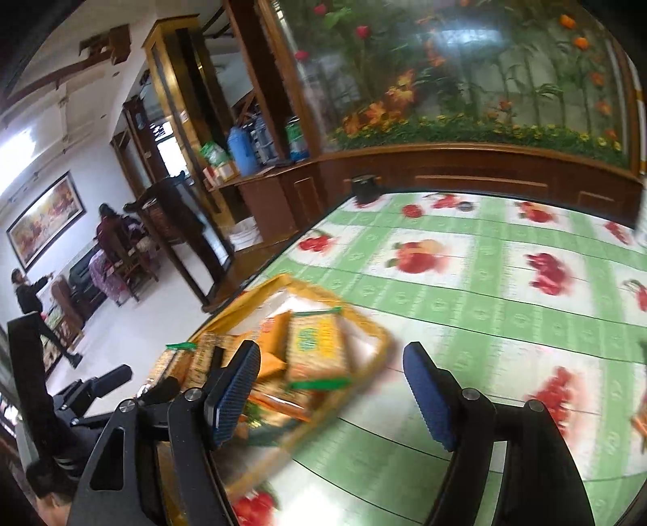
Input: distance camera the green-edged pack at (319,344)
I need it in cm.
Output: Around 21.0 cm.
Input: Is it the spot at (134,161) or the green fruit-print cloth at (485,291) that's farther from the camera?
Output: The spot at (134,161), by depth.
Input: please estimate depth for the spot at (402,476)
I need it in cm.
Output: Roughly 14.4 cm from the viewpoint.
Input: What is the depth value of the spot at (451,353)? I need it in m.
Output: 0.219 m, roughly.
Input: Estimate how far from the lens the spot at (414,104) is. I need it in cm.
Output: 89.7 cm or so.
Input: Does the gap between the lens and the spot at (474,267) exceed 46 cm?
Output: Nope.
